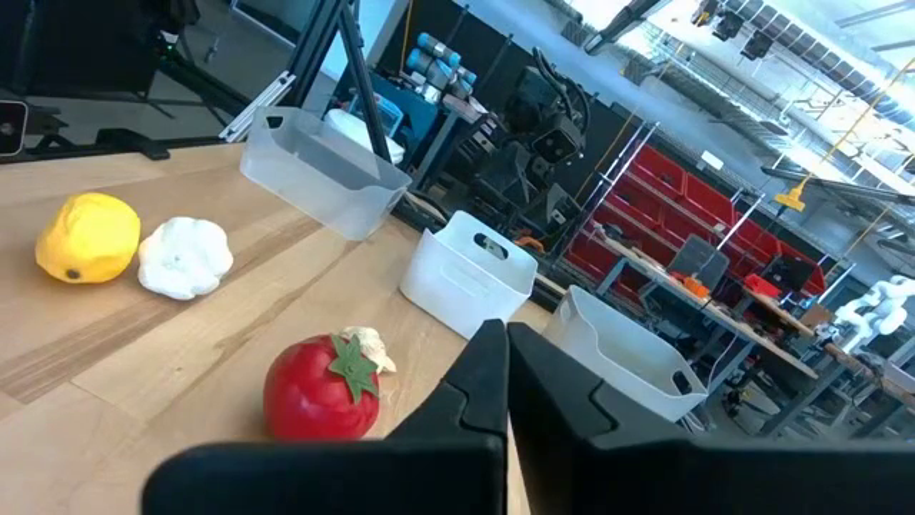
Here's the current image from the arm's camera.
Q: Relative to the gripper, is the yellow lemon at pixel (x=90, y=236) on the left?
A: yes
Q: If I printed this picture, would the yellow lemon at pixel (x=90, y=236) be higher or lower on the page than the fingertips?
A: higher
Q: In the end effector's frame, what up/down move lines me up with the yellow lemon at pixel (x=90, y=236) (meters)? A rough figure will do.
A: 0.03 m down
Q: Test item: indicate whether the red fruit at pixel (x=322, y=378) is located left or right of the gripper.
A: left
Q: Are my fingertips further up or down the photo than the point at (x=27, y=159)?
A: down
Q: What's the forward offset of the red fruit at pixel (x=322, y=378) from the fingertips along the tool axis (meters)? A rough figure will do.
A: 0.12 m
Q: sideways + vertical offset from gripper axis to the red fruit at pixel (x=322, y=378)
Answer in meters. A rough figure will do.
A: 0.09 m left; 0.10 m down
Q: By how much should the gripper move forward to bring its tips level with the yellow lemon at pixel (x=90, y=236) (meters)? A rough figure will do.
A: 0.17 m
